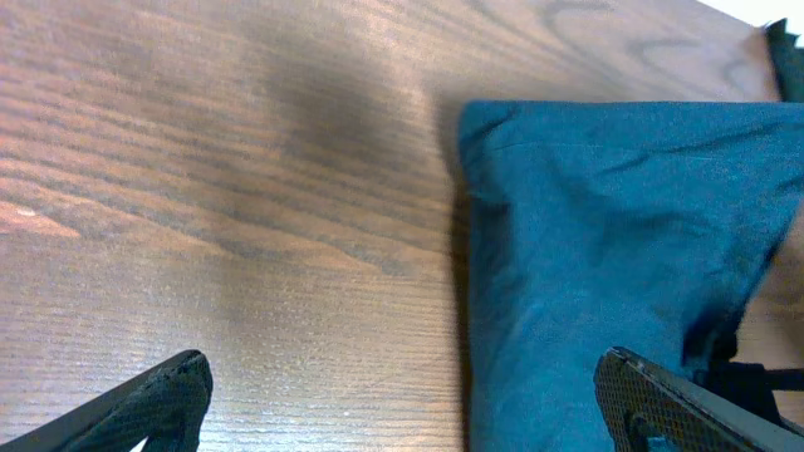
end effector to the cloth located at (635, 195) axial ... 8.9 in
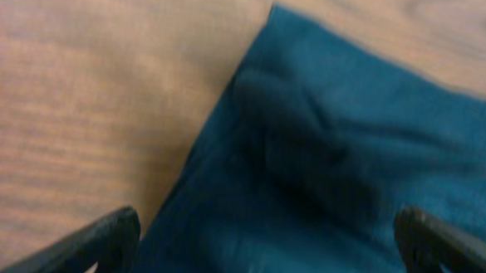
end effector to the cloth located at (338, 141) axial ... 4.3 in
